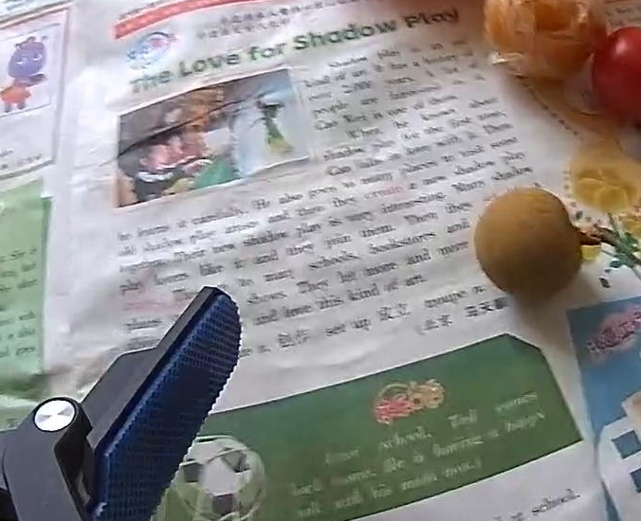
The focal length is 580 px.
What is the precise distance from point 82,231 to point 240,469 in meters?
0.081

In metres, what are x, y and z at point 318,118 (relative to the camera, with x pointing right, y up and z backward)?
(-0.001, 0.041, -0.169)

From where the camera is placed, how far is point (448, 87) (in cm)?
16.9

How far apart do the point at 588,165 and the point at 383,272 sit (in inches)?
2.62

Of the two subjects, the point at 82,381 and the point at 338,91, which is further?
the point at 338,91

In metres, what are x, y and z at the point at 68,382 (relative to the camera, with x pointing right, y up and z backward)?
(-0.069, -0.035, -0.147)

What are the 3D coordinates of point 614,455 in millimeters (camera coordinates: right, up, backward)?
(65, -49, -120)

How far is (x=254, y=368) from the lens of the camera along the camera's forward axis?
5.63 inches

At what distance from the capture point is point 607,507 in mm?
116

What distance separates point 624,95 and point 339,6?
10.1 cm

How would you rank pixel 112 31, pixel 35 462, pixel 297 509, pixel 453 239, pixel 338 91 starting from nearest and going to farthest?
1. pixel 35 462
2. pixel 297 509
3. pixel 453 239
4. pixel 338 91
5. pixel 112 31

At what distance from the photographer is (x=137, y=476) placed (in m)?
0.083

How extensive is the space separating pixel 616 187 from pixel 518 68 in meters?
0.045

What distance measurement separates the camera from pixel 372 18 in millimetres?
184

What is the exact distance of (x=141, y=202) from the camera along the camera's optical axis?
16.6 centimetres

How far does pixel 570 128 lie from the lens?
0.158m

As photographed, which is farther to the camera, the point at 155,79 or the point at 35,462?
the point at 155,79

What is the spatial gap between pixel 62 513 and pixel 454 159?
133mm

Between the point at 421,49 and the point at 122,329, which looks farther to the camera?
the point at 421,49

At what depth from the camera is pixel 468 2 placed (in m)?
0.182

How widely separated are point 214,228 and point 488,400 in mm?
83

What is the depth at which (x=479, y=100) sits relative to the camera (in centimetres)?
16.6

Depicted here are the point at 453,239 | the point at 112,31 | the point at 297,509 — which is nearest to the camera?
the point at 297,509
